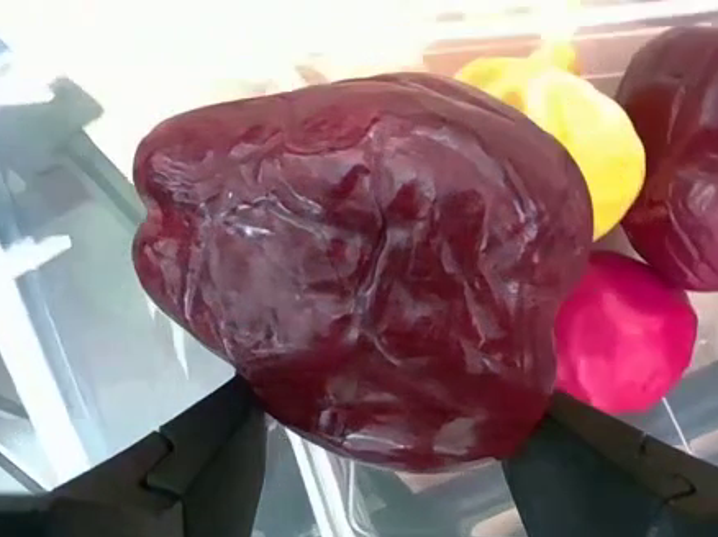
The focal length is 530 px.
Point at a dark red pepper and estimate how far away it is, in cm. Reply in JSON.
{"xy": [364, 261], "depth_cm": 8.0}
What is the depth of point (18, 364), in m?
0.119
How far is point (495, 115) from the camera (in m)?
0.083
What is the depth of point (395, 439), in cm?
8.7
